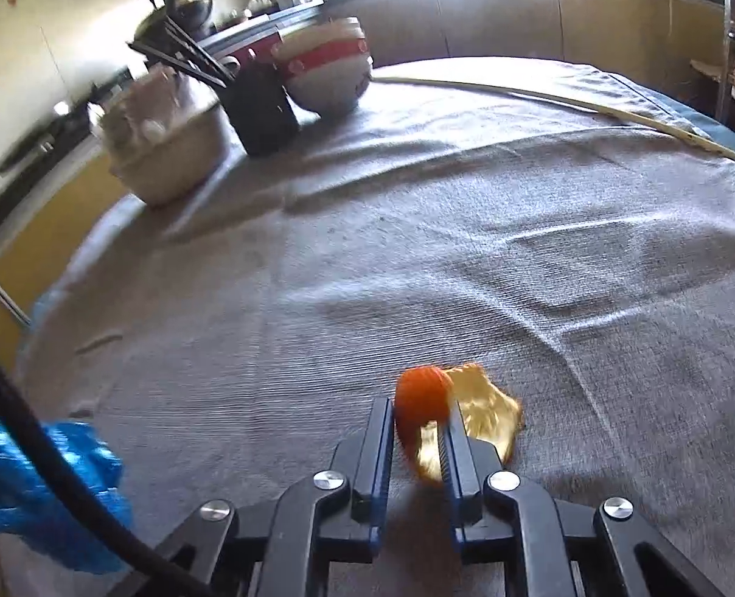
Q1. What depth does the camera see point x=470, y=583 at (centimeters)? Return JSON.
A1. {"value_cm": 10.2}

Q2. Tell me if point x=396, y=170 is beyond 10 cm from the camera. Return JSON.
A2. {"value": true}

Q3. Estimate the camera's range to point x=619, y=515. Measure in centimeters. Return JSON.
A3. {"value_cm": 5.6}

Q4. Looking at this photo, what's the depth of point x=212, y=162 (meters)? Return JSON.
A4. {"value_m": 0.426}

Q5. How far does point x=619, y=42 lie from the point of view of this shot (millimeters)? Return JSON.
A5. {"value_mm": 880}

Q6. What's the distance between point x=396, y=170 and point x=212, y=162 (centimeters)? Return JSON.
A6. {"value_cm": 26.7}

